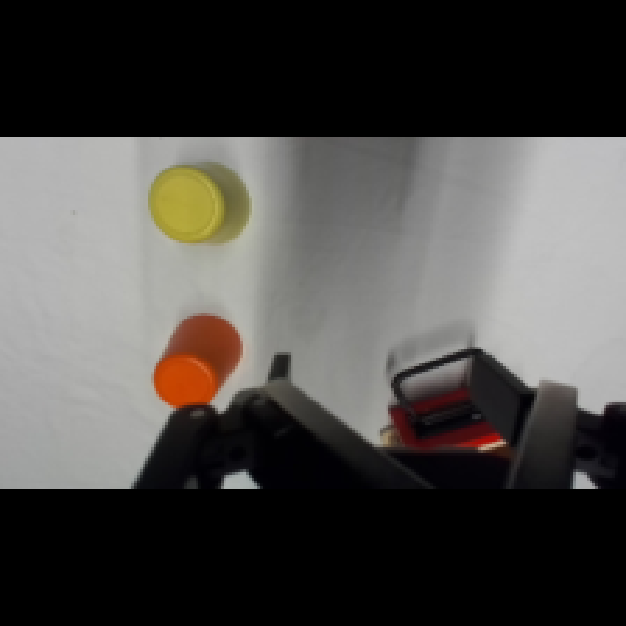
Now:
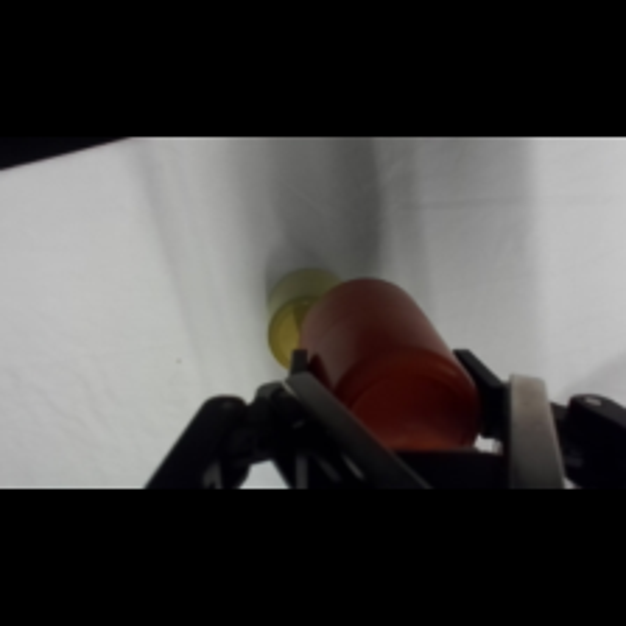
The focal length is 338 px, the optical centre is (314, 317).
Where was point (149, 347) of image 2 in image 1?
[47, 190]
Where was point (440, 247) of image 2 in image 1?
[337, 184]
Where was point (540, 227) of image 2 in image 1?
[421, 195]
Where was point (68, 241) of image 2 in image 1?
out of view
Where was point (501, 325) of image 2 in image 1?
[370, 270]
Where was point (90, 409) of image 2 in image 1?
out of view
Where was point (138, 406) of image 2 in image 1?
[23, 245]
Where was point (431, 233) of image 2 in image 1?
[333, 169]
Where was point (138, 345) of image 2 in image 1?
[36, 184]
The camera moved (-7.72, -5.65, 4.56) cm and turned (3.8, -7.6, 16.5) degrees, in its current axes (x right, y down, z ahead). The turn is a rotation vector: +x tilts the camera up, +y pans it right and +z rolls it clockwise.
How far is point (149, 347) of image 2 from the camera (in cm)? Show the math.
Same point in image 1: (47, 190)
Lens distortion: small
With the camera's turn undone = (47, 190) rotated by (-3.8, 7.6, -16.5) degrees = (97, 291)
Parallax in y = 291 - 347 = -56 px
Pixels from centre = 291 - 317 = -26 px
Depth = (focal length * move down - pixels from centre * move ahead) / parallax = (338 * (-5.65) - (-26) * 4.56) / (-56) = (-1909.7 - (-118.56)) / (-56) = -1791.14 / (-56) = 32.0 cm
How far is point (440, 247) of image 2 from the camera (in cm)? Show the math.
Same point in image 1: (337, 184)
Lens distortion: small
With the camera's turn undone = (337, 184) rotated by (-3.8, 7.6, -16.5) degrees = (346, 200)
Parallax in x = 346 - 440 = -94 px
Pixels from centre = 346 - 314 = 32 px
Depth = (focal length * move right - pixels from centre * move ahead) / parallax = (338 * (-7.72) - 32 * 4.56) / (-94) = (-2609.36 - 145.92) / (-94) = -2755.28 / (-94) = 29.3 cm
